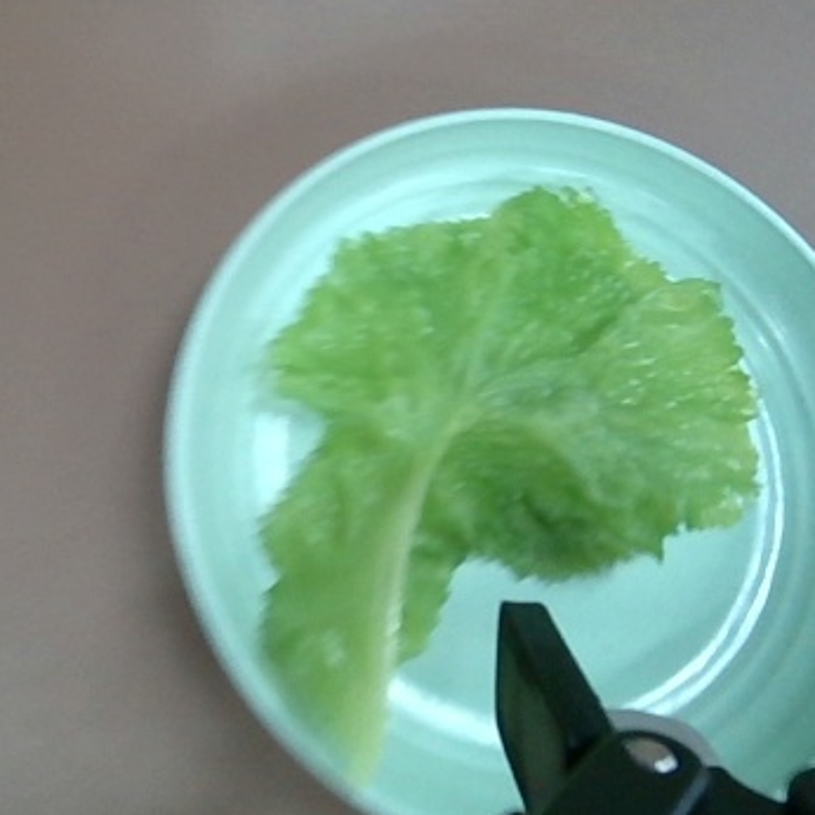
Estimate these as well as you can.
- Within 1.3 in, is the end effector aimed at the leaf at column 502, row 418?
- no
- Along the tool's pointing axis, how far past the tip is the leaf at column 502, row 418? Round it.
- 8 cm
